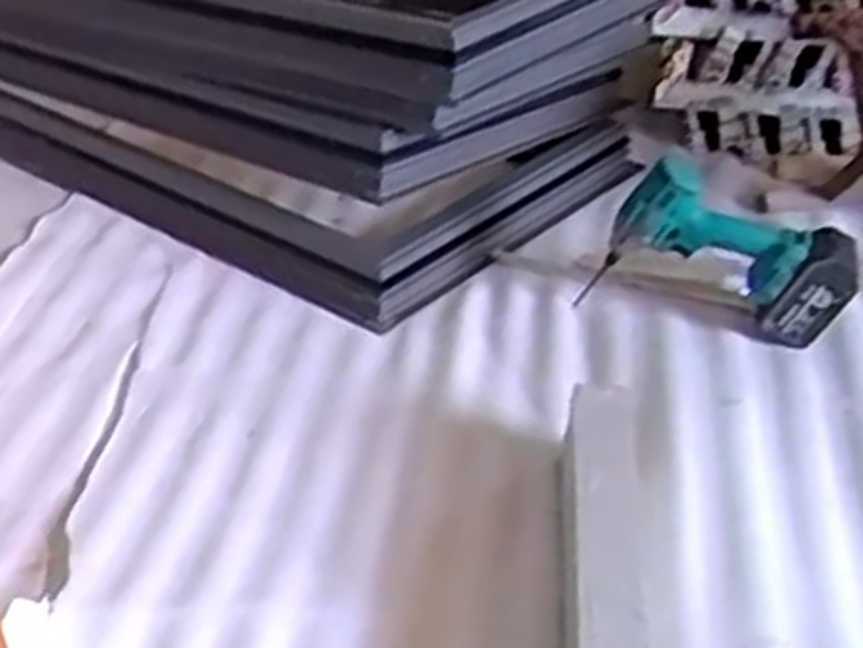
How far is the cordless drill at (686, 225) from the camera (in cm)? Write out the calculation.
Edge pixels: (614, 215), (833, 322)
True size: about 27.2 cm
Apparent size = sqrt((833 - 614)^2 + (322 - 215)^2) = 244 px
Focal length: about 1280 px
Depth = focal length * true size / apparent size = 1280 * 27.2 / 244 = 142.7 cm
